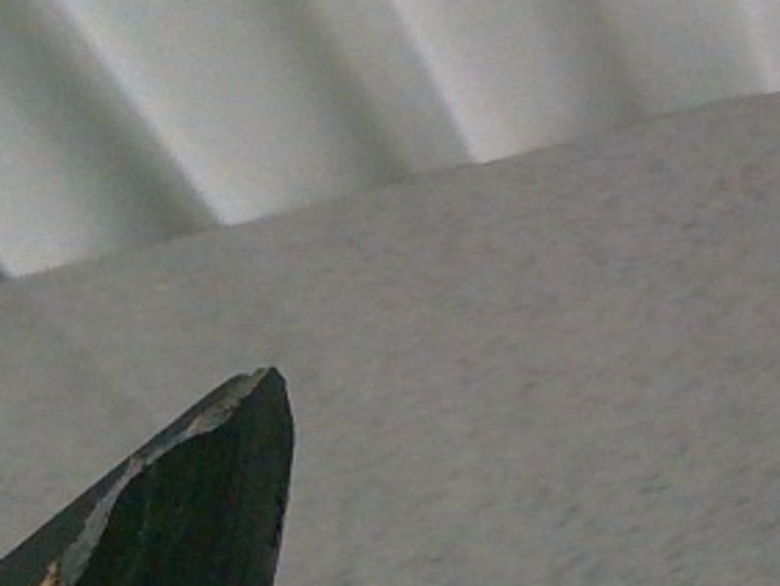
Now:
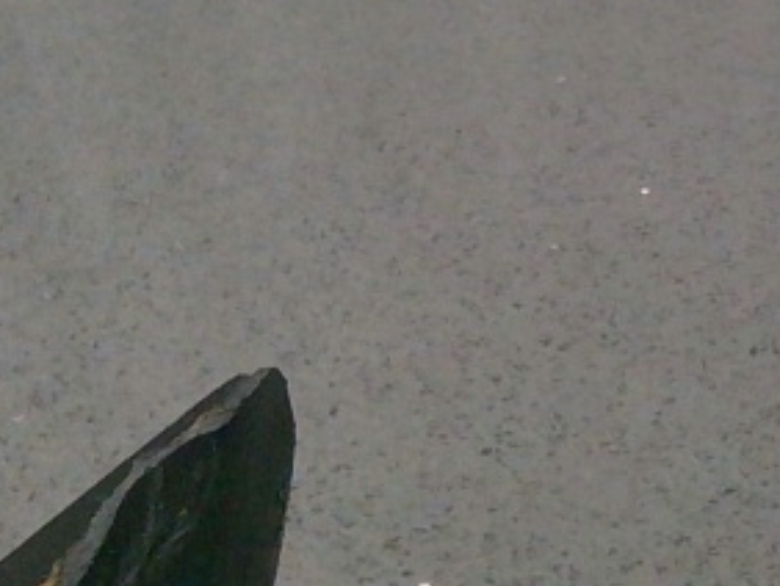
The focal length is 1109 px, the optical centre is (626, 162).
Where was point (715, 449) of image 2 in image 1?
out of view
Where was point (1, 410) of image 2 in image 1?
out of view
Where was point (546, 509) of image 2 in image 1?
out of view
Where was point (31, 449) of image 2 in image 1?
out of view
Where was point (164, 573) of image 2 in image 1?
on the gripper
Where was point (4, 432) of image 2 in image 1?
out of view
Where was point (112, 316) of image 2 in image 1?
out of view
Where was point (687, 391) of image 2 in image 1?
out of view
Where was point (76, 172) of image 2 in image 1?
out of view
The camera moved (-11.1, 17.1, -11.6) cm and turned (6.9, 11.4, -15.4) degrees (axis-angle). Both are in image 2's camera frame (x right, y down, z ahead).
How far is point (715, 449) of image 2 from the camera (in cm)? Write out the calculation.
Same point in image 1: out of view, so can't triangulate
Depth ≈ 30.5 cm
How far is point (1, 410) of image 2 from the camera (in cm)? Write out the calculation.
Same point in image 1: out of view, so can't triangulate
Depth ≈ 31.7 cm
